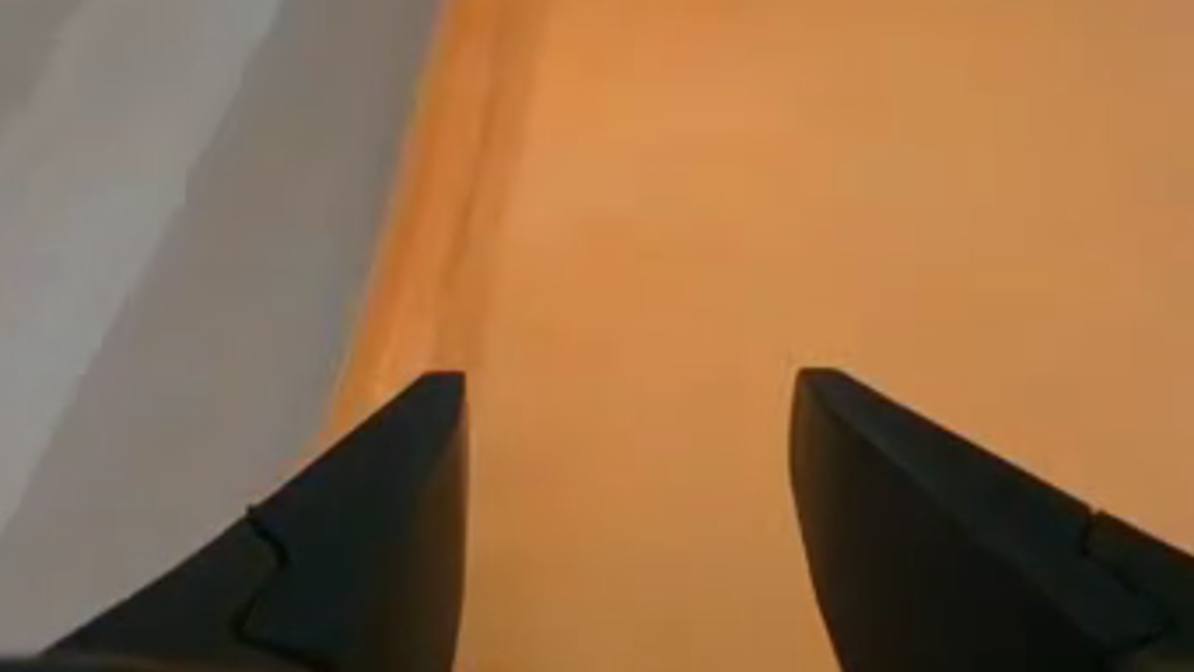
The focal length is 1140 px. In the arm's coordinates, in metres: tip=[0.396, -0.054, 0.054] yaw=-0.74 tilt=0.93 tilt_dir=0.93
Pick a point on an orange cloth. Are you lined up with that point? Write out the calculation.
Orange cloth: pixel (922, 92)
Where the gripper would land, going straight down: (663, 595)
Offset right in the image ≈ 0.050 m
Offset up in the image ≈ 0.082 m
Image right, in the arm's axes = (cos(yaw), sin(yaw)) = (cos(-0.74), sin(-0.74)) = (0.738, -0.674)
Image up, in the arm's axes = (-sin(yaw), cos(yaw)) = (0.674, 0.738)
Move = offset right × image right + offset up × image up = 0.050 × (0.738, -0.674) + 0.082 × (0.674, 0.738) = (0.092, 0.027) m
Goal = tip + move = (0.396, -0.054) + (0.092, 0.027) = (0.488, -0.027) m
Length of the move = √(0.092² + 0.027²) = 0.096 m
Lined up (within 0.02 m)? 0.096 ≥ 0.02, so no
